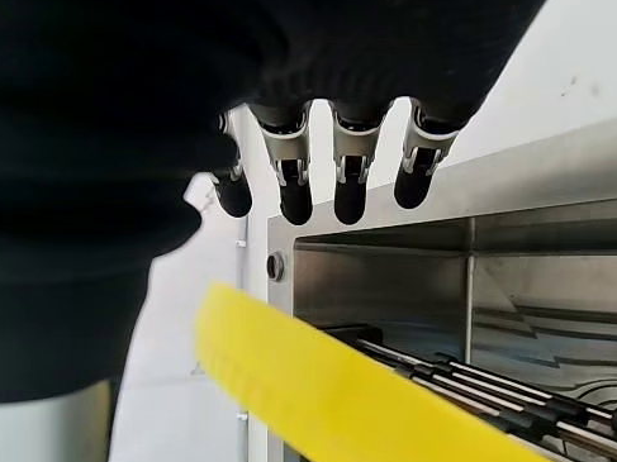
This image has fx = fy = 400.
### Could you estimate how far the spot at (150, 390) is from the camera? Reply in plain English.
From the lens, the spot at (150, 390) is about 45.7 centimeters away.

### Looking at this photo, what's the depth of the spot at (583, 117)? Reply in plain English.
The distance between the lens and the spot at (583, 117) is 17.8 centimeters.

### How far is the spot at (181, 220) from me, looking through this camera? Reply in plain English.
Along the camera's viewing axis, the spot at (181, 220) is 6.9 centimeters out.

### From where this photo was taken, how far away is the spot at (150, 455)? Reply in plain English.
Seen from the camera, the spot at (150, 455) lies at a depth of 45.9 centimeters.

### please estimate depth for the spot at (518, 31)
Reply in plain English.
The spot at (518, 31) lies at roughly 7.3 centimeters from the camera.

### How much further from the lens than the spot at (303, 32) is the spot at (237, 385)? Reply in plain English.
The range offset of the spot at (237, 385) beyond the spot at (303, 32) is 3.4 centimeters.

